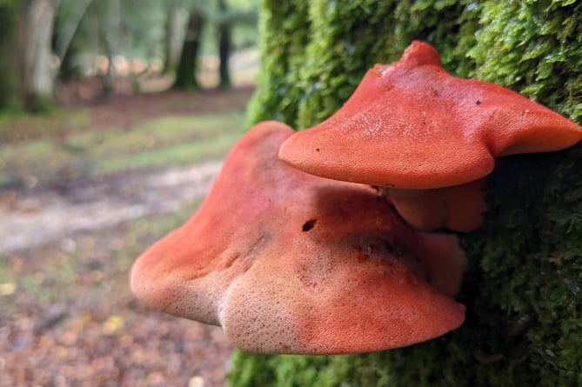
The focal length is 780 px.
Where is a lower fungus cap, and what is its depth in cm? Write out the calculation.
Position in the image: (300, 263)
Edge pixels: (154, 244), (457, 289)
Size in pixels = sqrt((457 - 154)^2 + (289 - 244)^2) = 306 px
Real size ≈ 17.0 cm
Depth = focal length * real size / size in pixels = 780 * 17.0 / 306 = 43.3 cm
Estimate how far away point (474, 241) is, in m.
0.44
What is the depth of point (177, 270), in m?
0.44
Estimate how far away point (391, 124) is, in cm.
42.1
